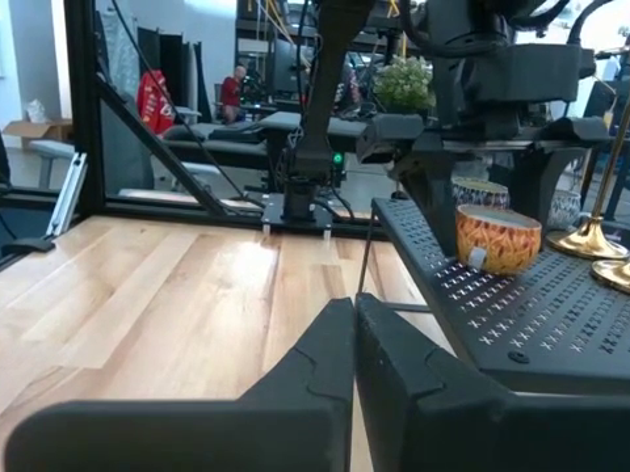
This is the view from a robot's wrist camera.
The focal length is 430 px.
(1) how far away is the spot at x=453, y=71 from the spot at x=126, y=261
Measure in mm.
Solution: 477
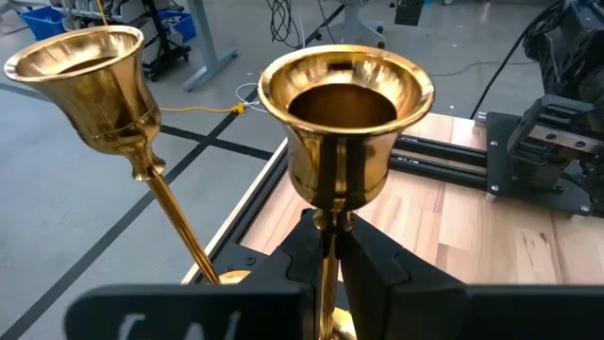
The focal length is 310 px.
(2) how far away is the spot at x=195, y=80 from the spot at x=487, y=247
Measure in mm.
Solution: 2496
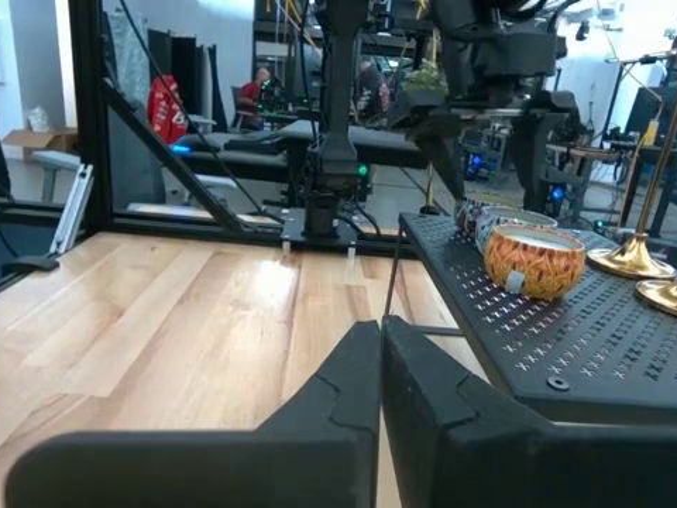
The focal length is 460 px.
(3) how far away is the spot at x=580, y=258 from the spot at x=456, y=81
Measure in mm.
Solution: 213
